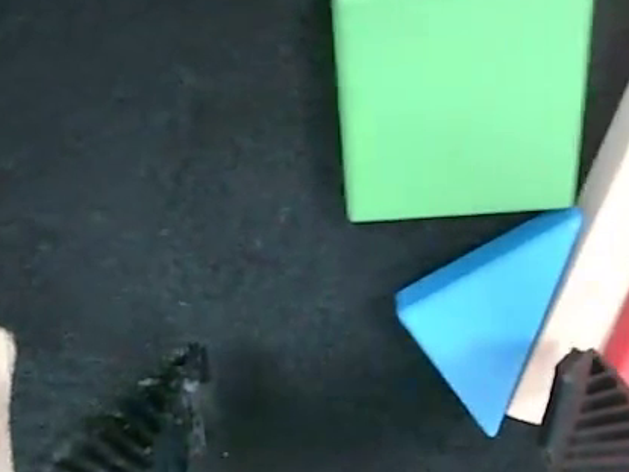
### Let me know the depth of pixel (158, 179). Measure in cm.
12.5 cm.

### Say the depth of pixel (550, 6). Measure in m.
0.100 m.

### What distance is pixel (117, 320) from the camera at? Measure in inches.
5.4 in.

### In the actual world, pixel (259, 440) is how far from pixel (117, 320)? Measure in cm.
4.3 cm.

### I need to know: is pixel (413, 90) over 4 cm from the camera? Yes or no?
Yes.

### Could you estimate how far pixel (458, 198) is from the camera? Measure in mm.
113 mm.

